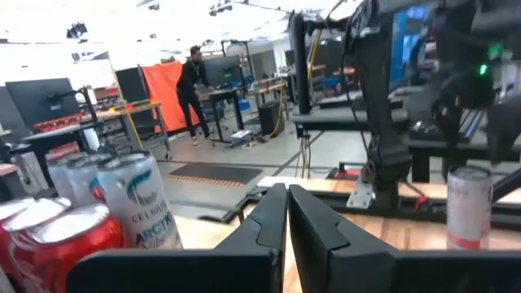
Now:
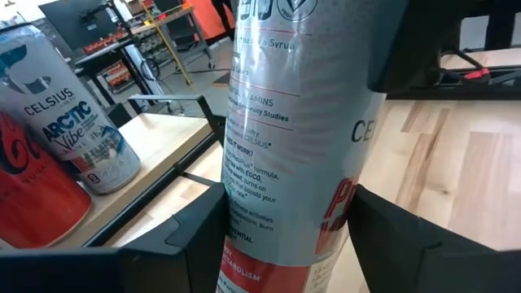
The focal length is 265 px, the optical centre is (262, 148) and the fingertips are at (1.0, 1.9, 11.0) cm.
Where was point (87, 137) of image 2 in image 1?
[166, 242]
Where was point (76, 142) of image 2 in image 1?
[158, 246]
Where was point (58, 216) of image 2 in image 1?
out of view
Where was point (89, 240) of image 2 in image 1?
out of view
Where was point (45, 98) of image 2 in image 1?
[150, 208]
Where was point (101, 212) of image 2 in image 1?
out of view
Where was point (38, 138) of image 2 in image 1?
[130, 241]
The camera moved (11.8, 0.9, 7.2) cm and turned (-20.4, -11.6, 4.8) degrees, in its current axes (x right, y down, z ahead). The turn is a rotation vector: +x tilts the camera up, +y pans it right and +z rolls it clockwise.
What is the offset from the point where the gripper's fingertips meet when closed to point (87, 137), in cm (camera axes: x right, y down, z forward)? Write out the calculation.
Match in image 1: (166, 242)
Lens distortion: small
Without the rotation = (166, 242) rotated by (20.4, 11.6, -4.8) degrees = (231, 147)
Parallax in x = 231 - 87 = 144 px
Pixels from centre = 231 - 262 = -31 px
Depth = (focal length × move right - pixels from centre × move ahead) / parallax = (265 × 11.8 - (-31) × 7.2) / 144 = (3127 - (-223.2)) / 144 = 3350.2 / 144 = 23.3 cm
Right of the camera ≈ -15.6 cm
Down from the camera ≈ -1.0 cm
From the fingertips = (right, down, depth) - fingertips = (-15.6, -1.0, 23.3) - (1.0, 1.9, 11.0) = (-16.6, -2.9, 12.3) cm
Between the fingers? no
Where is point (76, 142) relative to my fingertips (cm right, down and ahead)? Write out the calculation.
Match in image 1: (158, 246)
Lens distortion: small
Without the rotation = (158, 246) rotated by (20.4, 11.6, -4.8) degrees = (225, 150)
Parallax in x = 225 - 76 = 149 px
Pixels from centre = 225 - 262 = -37 px
Depth = (focal length × move right - pixels from centre × move ahead) / parallax = (265 × 11.8 - (-37) × 7.2) / 149 = (3127 - (-266.4)) / 149 = 3393.4 / 149 = 22.8 cm
Right of the camera ≈ -16.2 cm
Down from the camera ≈ -0.6 cm
From the fingertips = (right, down, depth) - fingertips = (-16.2, -0.6, 22.8) - (1.0, 1.9, 11.0) = (-17.2, -2.5, 11.8) cm
Between the fingers? no
